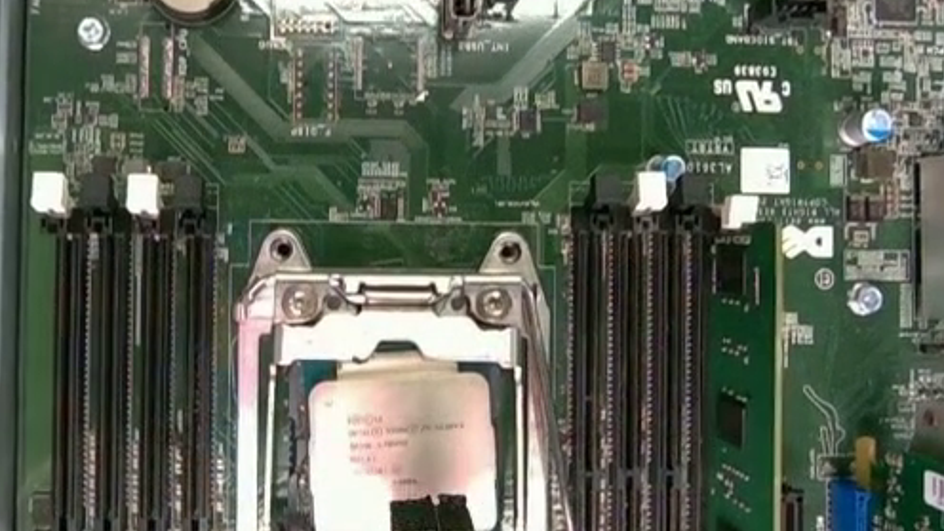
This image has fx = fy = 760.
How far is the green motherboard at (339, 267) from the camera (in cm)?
19.0
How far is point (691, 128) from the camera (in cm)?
19.1
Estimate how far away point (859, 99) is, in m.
0.19
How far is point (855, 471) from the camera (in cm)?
18.6
